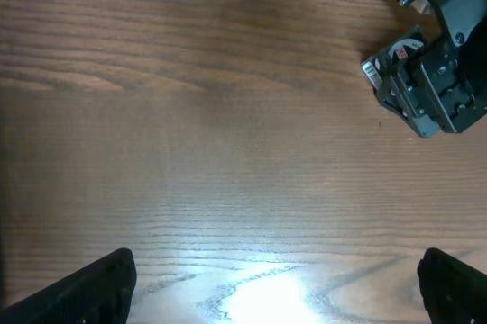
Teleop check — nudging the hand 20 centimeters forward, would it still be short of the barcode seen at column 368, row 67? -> yes
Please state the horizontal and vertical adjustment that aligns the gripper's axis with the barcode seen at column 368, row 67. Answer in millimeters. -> It's 95 millimeters right and 28 millimeters up.
